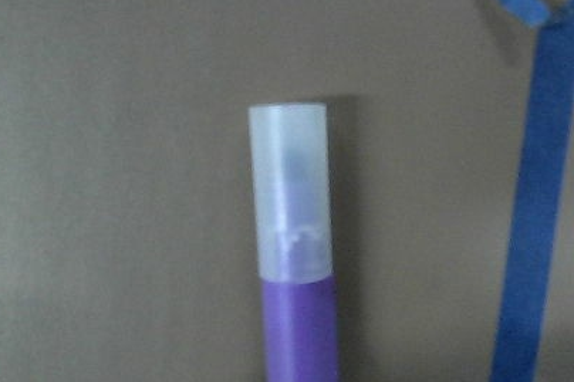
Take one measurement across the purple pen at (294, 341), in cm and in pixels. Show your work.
True size ~ 1.5 cm
Endpoints: (266, 343), (335, 340)
Apparent size = sqrt((335 - 266)**2 + (343 - 340)**2) = 69 px
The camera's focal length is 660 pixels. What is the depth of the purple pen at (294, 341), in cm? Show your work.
Depth = focal length * true size / apparent size = 660 * 1.5 / 69 = 14.3 cm
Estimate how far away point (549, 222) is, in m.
0.144
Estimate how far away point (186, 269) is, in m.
0.144
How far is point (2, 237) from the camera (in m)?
0.143
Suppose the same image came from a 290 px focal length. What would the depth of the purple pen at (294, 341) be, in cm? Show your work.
Depth = focal length * true size / apparent size = 290 * 1.5 / 69 = 6.3 cm
